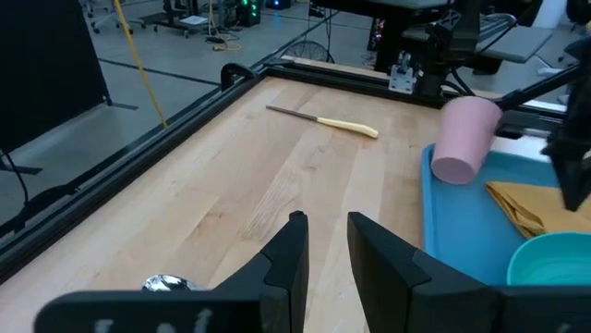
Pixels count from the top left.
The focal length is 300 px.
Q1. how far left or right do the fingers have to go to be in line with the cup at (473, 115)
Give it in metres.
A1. Right 0.215 m

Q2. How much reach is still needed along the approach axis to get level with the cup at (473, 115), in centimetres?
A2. 28.8 cm

